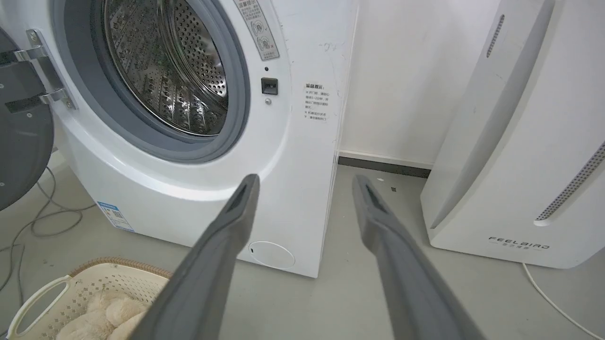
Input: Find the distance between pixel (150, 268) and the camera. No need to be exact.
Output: It's roughly 44 cm from the lens.
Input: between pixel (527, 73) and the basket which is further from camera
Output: Probably the basket.
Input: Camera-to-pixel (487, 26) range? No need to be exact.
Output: Roughly 60 cm from the viewpoint.
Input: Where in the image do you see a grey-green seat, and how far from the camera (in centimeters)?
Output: I can't tell, because I don't see any grey-green seat.
